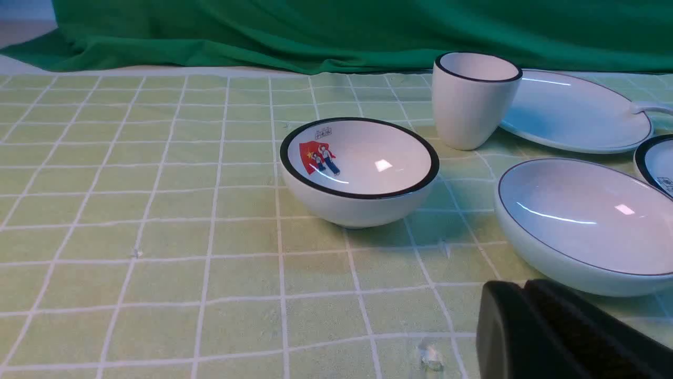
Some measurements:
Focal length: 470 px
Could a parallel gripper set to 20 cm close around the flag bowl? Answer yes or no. yes
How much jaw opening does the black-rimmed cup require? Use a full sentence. The estimated width of the black-rimmed cup is 6.7 cm.
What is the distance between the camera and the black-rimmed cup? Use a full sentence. The camera is separated from the black-rimmed cup by 40.4 cm.
